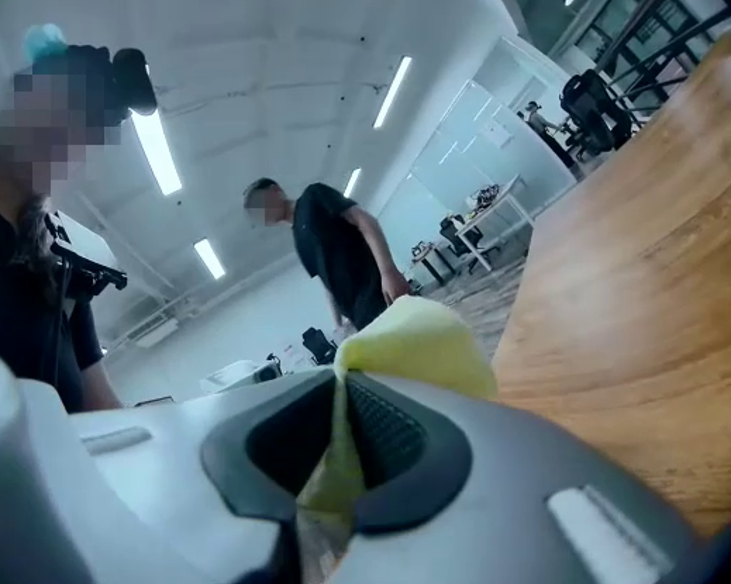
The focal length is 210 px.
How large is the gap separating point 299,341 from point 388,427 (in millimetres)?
4854

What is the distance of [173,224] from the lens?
8.375 feet

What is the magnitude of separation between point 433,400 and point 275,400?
64 millimetres

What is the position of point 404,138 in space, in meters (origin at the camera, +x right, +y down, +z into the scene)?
(0.907, -3.199, 3.818)

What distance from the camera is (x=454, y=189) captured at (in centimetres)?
382.7

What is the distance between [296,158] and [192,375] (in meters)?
5.022

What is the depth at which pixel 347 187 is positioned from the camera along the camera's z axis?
4173mm

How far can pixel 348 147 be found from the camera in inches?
162.23

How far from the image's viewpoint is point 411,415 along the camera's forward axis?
7.5 centimetres

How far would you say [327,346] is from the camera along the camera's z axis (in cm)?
456.7

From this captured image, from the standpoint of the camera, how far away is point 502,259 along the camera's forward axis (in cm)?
289.3

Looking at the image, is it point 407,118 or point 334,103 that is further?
point 407,118

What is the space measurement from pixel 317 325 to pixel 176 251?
3346 mm

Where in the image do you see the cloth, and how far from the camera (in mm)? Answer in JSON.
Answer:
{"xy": [410, 341], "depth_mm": 126}

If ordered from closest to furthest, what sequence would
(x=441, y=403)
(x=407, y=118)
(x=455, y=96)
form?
(x=441, y=403), (x=455, y=96), (x=407, y=118)

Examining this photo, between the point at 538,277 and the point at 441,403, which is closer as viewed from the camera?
the point at 441,403

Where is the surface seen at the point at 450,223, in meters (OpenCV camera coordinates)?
(1.493, -1.171, 3.505)

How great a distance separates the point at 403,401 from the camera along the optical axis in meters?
0.083
